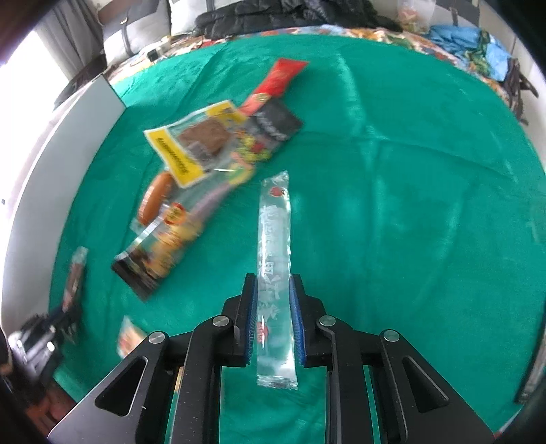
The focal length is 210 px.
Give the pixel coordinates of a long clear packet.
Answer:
(275, 222)

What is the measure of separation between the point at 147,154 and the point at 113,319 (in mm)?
198

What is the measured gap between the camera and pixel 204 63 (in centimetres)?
30.4

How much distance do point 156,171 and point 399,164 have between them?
0.255 m

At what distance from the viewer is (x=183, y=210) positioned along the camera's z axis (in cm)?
15.9

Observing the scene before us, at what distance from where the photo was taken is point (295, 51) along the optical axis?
27.4 cm

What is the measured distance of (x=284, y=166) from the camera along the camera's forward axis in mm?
183

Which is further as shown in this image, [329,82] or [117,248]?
[329,82]

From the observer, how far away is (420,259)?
5.36 inches

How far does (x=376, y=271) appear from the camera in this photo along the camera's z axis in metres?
0.140

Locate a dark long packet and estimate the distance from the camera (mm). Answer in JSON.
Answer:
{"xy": [160, 253], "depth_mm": 152}

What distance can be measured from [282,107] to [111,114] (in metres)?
0.337

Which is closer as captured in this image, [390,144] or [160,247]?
[160,247]

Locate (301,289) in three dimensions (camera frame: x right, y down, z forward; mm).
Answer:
(15, 30, 97)

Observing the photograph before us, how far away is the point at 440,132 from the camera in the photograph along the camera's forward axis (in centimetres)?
17.5

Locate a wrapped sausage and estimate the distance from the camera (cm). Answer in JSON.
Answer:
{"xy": [155, 198], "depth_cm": 16.8}

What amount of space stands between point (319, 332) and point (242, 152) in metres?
0.151

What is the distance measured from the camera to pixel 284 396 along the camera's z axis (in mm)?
117

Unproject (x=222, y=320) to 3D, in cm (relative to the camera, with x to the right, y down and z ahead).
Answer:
(-1.9, 3.6, 7.4)

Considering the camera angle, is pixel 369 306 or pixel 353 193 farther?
pixel 353 193
